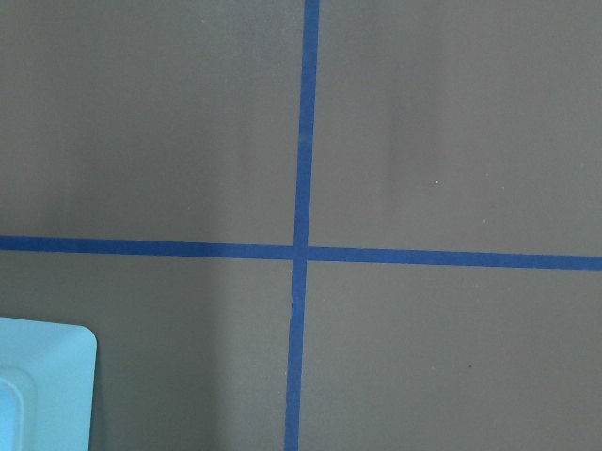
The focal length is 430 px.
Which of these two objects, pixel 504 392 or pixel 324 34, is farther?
pixel 504 392

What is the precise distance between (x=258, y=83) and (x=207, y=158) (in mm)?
61

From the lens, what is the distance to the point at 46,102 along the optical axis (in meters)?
0.288

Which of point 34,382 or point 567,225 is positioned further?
point 567,225

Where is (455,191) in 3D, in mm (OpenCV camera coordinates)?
(109, -23, 305)

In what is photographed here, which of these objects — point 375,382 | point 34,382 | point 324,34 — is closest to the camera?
point 34,382

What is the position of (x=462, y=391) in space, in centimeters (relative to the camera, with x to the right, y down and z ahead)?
(11.8, 12.2, 31.7)

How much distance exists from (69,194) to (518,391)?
0.349 metres

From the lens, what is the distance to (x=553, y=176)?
1.008 ft

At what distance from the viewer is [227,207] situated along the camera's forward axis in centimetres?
29.9

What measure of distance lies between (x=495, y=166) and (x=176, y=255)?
9.10 inches

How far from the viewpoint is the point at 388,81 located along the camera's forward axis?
0.297 meters

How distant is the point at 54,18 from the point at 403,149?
249 millimetres

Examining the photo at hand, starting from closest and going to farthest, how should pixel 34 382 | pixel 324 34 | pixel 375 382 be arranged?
1. pixel 34 382
2. pixel 324 34
3. pixel 375 382

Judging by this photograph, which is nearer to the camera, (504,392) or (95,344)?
(95,344)

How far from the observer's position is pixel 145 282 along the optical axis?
30.0cm

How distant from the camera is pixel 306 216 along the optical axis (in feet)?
0.990

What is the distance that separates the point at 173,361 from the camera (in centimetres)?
30.5

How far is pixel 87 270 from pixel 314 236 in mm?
158

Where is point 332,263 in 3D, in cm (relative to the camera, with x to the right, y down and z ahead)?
(2.2, 2.8, 30.5)

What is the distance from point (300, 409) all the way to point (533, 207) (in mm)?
221

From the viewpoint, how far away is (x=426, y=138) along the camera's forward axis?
0.301m

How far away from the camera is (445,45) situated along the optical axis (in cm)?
29.7
